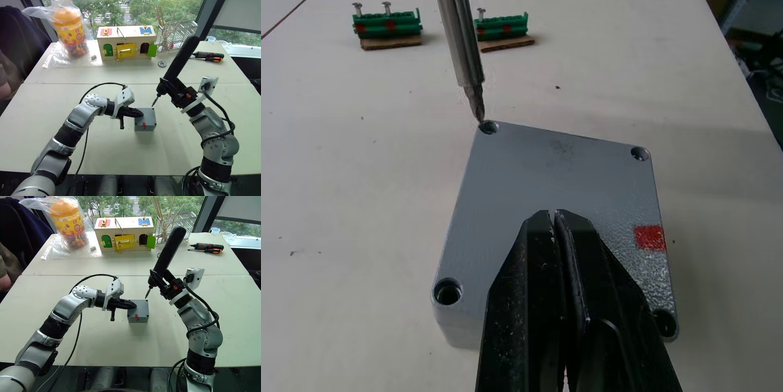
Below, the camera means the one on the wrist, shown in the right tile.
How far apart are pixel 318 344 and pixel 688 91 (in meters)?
0.291

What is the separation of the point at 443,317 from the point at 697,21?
0.390m

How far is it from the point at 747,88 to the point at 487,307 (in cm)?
31.3

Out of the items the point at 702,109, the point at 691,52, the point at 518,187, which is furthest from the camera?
the point at 691,52

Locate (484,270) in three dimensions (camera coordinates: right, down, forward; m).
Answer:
(-0.011, 0.022, 0.095)

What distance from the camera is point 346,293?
0.449 ft

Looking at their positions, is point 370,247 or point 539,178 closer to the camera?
point 539,178

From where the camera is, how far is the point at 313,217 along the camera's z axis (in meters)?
0.156

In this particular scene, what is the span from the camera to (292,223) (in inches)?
6.00

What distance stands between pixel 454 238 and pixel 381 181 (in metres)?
0.093

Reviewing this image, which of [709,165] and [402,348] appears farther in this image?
[709,165]

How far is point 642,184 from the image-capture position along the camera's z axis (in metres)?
0.124

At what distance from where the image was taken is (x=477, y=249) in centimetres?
9.9

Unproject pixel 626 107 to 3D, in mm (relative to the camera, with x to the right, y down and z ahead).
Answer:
(76, -64, 236)

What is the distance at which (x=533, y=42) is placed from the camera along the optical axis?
0.267m

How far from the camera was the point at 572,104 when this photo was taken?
0.754ft

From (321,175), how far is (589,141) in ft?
0.463

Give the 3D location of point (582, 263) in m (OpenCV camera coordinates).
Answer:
(0.013, 0.015, 0.069)

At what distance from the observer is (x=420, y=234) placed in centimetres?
15.7

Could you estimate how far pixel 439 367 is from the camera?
12.5 centimetres

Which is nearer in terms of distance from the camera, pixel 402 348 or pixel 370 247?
pixel 402 348

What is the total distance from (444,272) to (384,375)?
0.202ft

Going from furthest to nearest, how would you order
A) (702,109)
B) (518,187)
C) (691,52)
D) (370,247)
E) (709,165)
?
(691,52) > (702,109) > (709,165) > (370,247) > (518,187)
